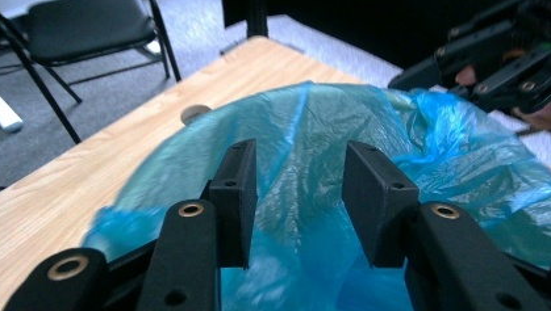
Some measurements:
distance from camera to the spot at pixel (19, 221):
12.8 in
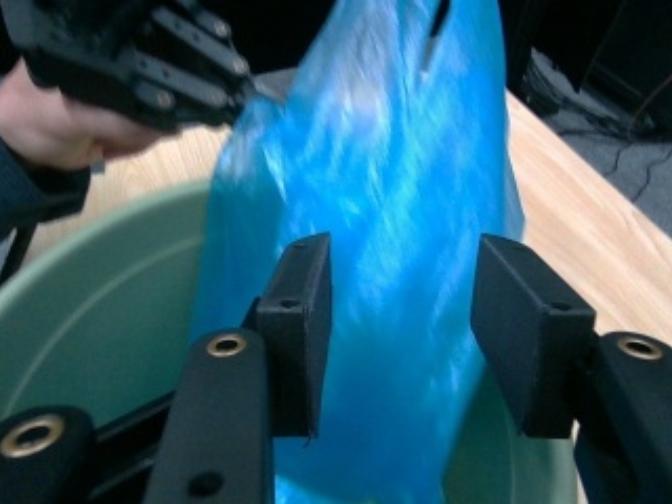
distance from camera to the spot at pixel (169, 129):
8.8 in
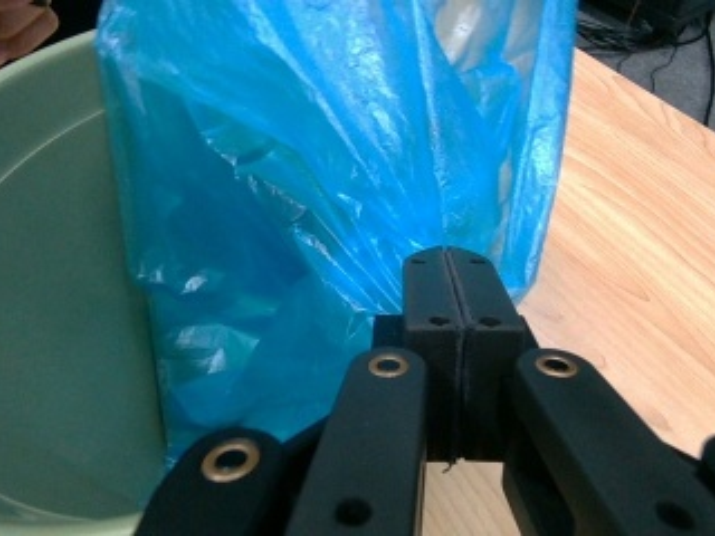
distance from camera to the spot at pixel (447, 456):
3.2 in
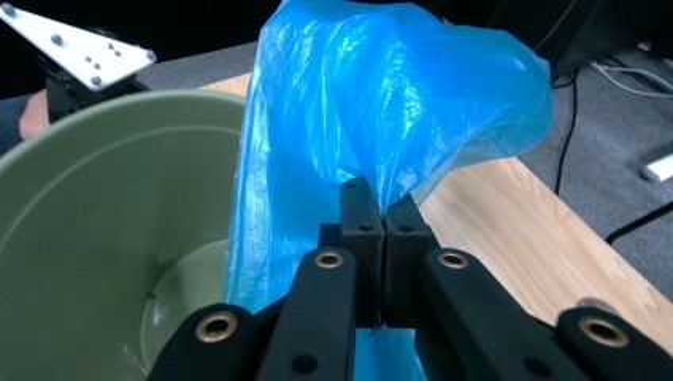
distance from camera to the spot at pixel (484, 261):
15.5 in
